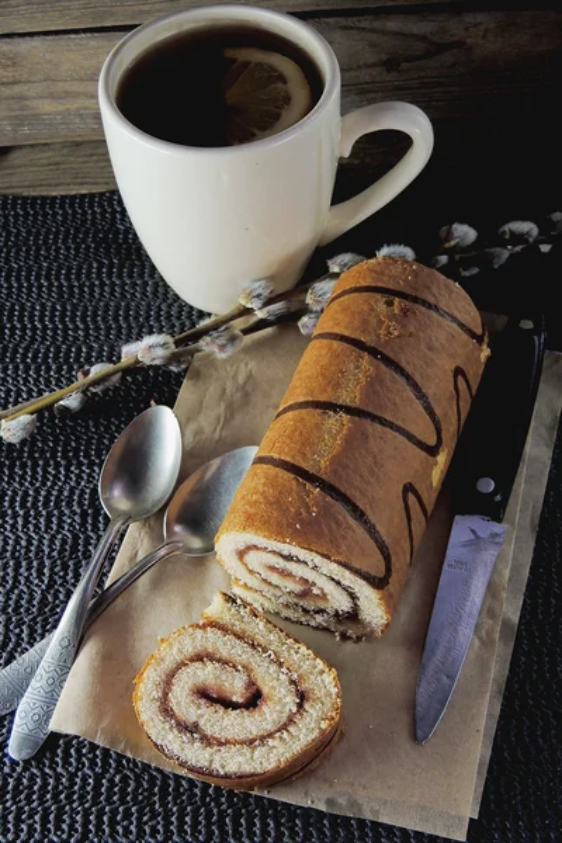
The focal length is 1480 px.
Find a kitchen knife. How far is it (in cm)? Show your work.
Pixel: (478, 509)
Endpoints: (423, 741), (524, 319)
Size in pixels = √((524 − 423)² + (741 − 319)²) = 434 px
Physical size ≈ 15.6 cm
Depth = focal length × physical size ÷ size in pixels = 1480 × 15.6 ÷ 434 = 53.2 cm
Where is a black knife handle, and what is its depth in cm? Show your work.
Pixel: (499, 420)
Endpoints: (471, 513), (528, 316)
Size in pixels = √((528 − 471)² + (513 − 316)²) = 205 px
Physical size ≈ 7.5 cm
Depth = focal length × physical size ÷ size in pixels = 1480 × 7.5 ÷ 205 = 54.1 cm
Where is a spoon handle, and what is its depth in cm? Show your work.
Pixel: (59, 656)
Endpoints: (17, 760), (121, 516)
Size in pixels = √((121 − 17)² + (760 − 516)²) = 265 px
Physical size ≈ 9.0 cm
Depth = focal length × physical size ÷ size in pixels = 1480 × 9.0 ÷ 265 = 50.3 cm
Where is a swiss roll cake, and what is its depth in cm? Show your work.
Pixel: (357, 451)
Endpoints: (290, 617), (427, 269)
Size in pixels = √((427 − 290)² + (617 − 269)²) = 374 px
Physical size ≈ 12.9 cm
Depth = focal length × physical size ÷ size in pixels = 1480 × 12.9 ÷ 374 = 51.0 cm
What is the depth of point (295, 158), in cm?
52.4
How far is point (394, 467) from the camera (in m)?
0.502
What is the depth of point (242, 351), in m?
0.588
